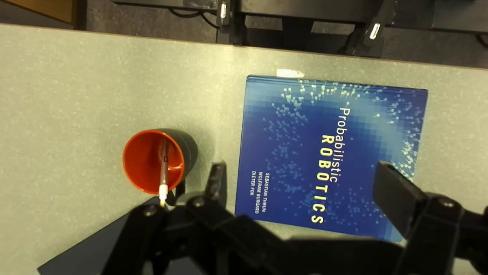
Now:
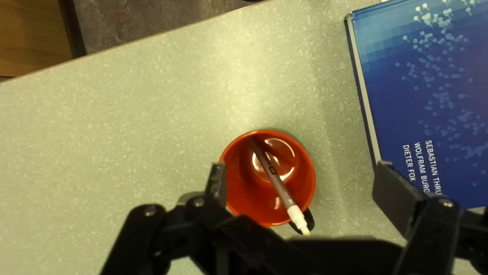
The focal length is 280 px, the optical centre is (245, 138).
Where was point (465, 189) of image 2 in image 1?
[279, 210]
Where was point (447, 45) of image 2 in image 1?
[295, 118]
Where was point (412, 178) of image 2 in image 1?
[252, 193]
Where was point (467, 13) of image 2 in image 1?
[311, 103]
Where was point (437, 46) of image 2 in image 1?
[289, 117]
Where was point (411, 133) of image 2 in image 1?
[259, 165]
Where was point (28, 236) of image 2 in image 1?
out of view
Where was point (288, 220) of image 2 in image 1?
[157, 192]
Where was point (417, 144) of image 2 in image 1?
[260, 173]
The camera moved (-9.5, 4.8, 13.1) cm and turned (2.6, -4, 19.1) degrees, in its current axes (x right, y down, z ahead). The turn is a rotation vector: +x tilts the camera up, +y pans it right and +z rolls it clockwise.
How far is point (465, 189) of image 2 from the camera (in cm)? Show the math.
Match in image 1: (279, 210)
Lens distortion: small
With the camera's turn undone = (279, 210) rotated by (-2.6, 4, -19.1) degrees = (324, 206)
Shift in x = 324 - 465 = -141 px
Pixels from centre = 324 - 245 = 79 px
Depth = (focal length * move right - pixels from centre * move ahead) / shift = (280 * (-9.5) - 79 * 13.1) / (-141) = (-2660 - 1034.9) / (-141) = -3694.9 / (-141) = 26.2 cm
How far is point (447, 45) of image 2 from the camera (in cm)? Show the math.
Match in image 1: (295, 118)
Lens distortion: small
With the camera's turn undone = (295, 118) rotated by (-2.6, 4, -19.1) degrees = (308, 112)
Shift in x = 308 - 447 = -139 px
Pixels from centre = 308 - 245 = 63 px
Depth = (focal length * move right - pixels from centre * move ahead) / shift = (280 * (-9.5) - 63 * 13.1) / (-139) = (-2660 - 825.3) / (-139) = -3485.3 / (-139) = 25.1 cm
